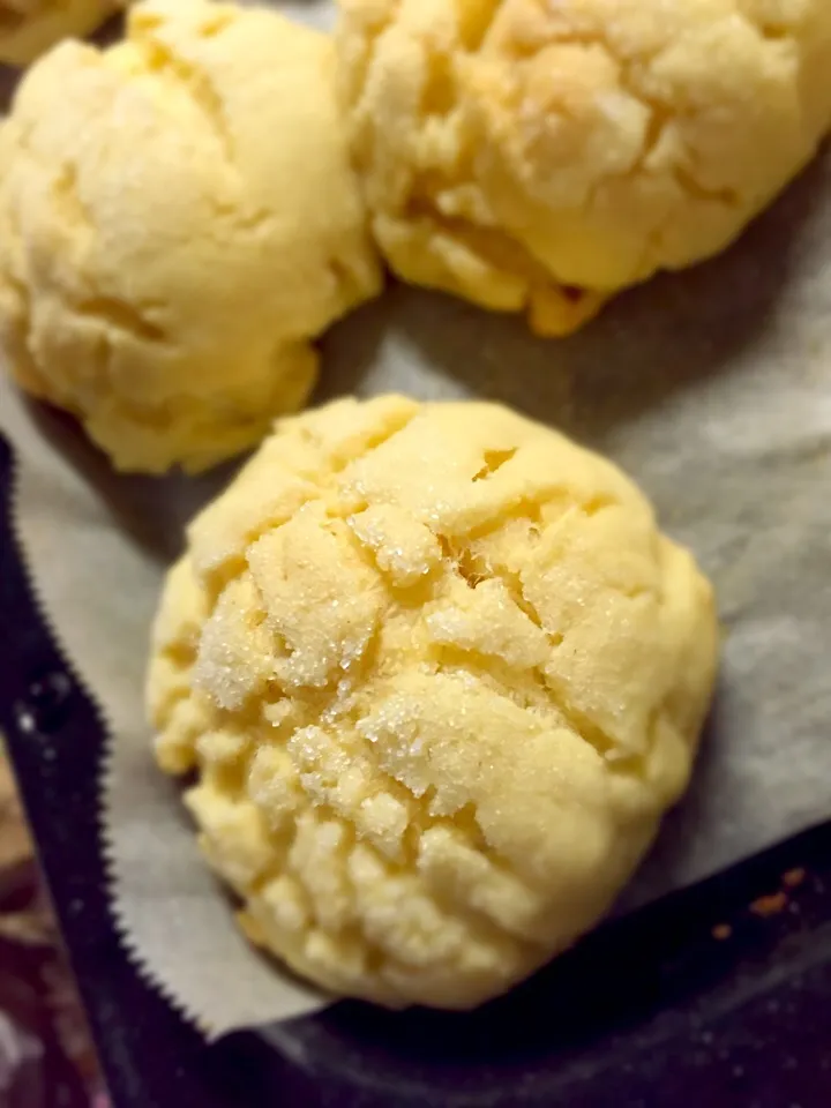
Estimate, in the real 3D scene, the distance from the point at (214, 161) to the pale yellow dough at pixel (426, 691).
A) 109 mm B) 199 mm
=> A)
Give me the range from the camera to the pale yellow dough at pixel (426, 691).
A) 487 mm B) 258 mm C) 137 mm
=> B)
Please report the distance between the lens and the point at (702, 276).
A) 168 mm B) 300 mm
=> B)
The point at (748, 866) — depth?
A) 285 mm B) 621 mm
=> A)
